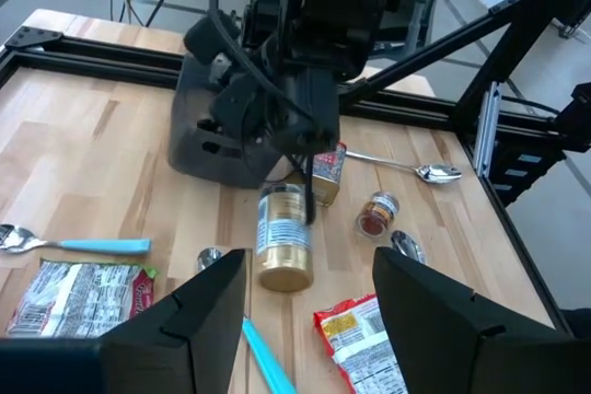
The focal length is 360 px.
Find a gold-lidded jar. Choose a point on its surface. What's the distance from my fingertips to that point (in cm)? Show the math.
Where the fingertips would meet: pixel (311, 262), depth ≈ 11.0 cm
Gold-lidded jar: pixel (284, 255), depth ≈ 34.1 cm
Ahead = object depth - fingertip depth = 34.1 - 11.0 = 23.1 cm
Right of the fingertips ≈ -0.5 cm
Down from the fingertips ≈ 3.4 cm
Distance = sqrt(ahead^2 + right^2 + down^2) = sqrt(23.1^2 + (-0.5)^2 + 3.4^2) = 23.4 cm
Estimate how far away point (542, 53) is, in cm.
325.7
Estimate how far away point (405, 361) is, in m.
0.086
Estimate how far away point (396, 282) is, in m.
0.089
